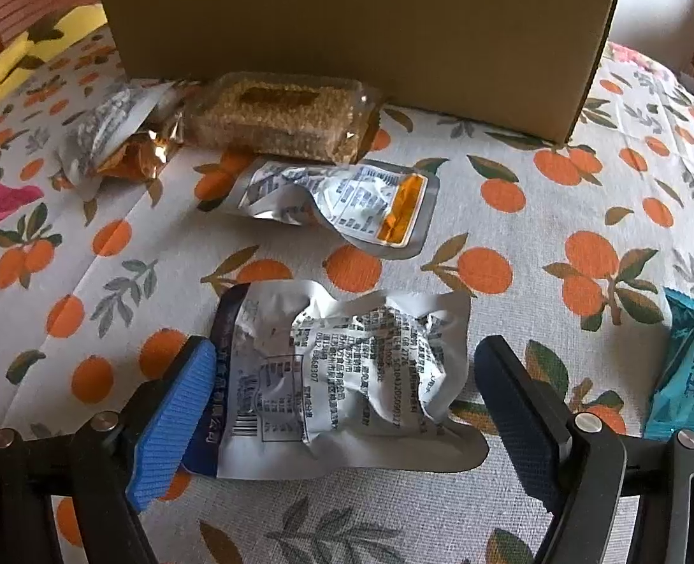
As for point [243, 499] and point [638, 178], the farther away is point [638, 178].
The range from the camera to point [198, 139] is 17.0 cm.
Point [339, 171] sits 14.8 cm from the camera.
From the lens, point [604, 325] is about 12.5 cm away.
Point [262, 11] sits 16.5 cm from the camera.
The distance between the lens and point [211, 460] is 10.2 cm.
